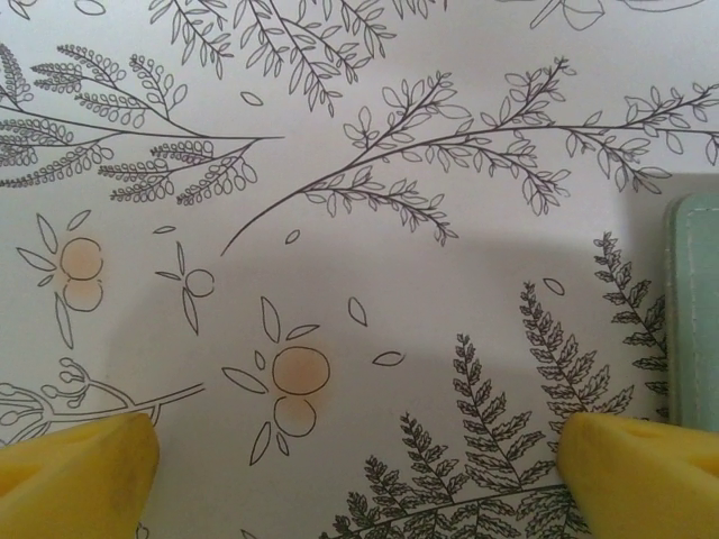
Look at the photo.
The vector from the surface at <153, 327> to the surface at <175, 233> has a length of 2.2 cm.
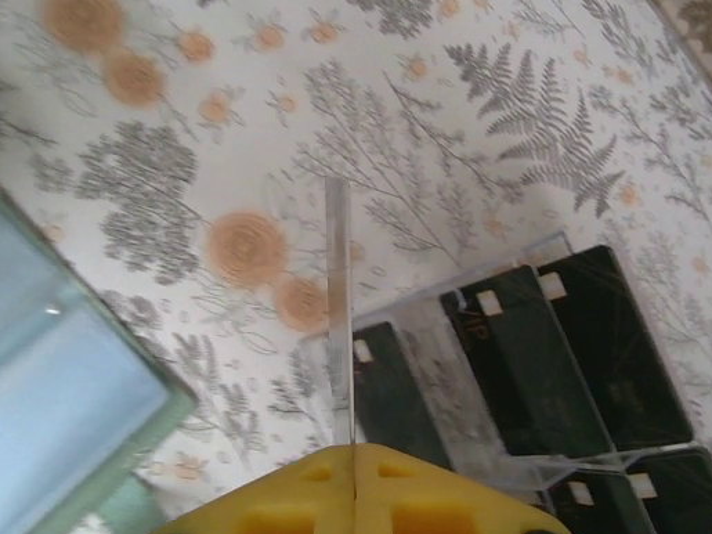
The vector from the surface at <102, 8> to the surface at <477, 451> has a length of 31.6 cm.
